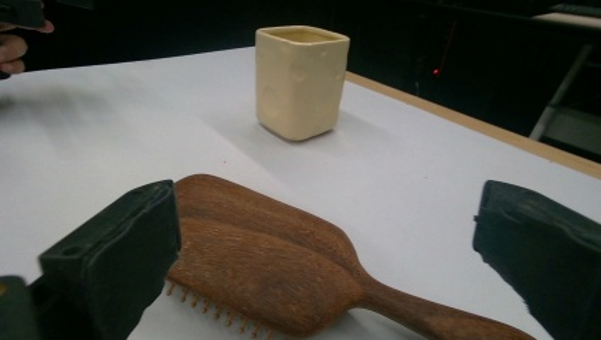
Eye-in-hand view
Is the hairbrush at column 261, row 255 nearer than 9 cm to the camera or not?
nope

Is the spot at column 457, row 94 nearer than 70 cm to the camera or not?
nope

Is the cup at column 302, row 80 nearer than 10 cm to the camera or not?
nope

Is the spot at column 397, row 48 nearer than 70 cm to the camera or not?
nope

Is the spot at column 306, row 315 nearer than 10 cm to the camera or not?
nope

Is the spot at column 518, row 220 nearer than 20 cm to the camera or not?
yep

